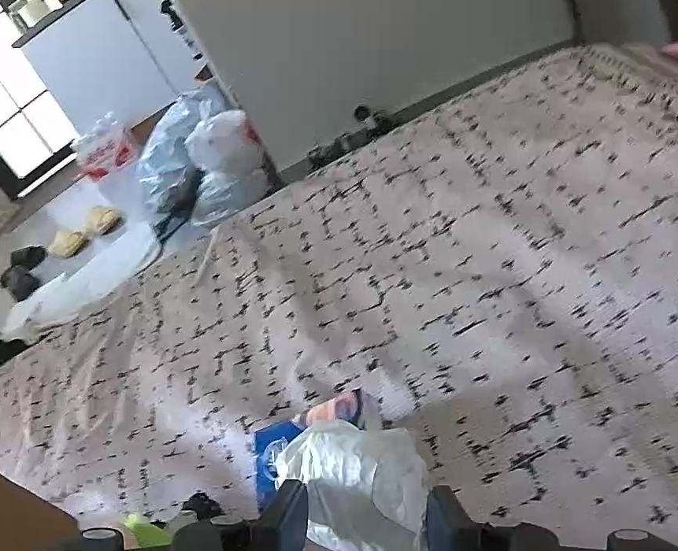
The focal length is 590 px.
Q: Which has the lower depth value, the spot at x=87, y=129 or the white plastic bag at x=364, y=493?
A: the white plastic bag at x=364, y=493
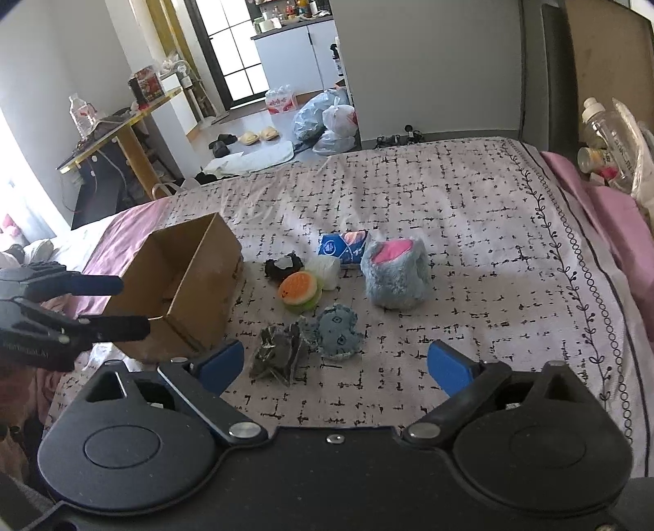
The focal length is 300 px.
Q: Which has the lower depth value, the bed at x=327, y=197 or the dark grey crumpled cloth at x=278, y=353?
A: the dark grey crumpled cloth
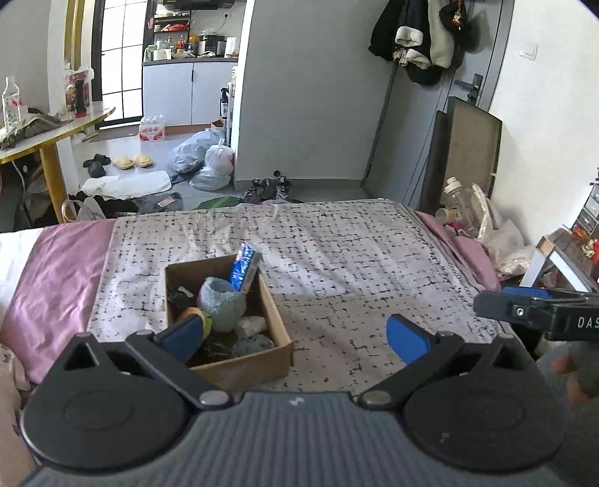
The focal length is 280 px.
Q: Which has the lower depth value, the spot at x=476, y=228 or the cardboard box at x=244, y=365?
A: the cardboard box at x=244, y=365
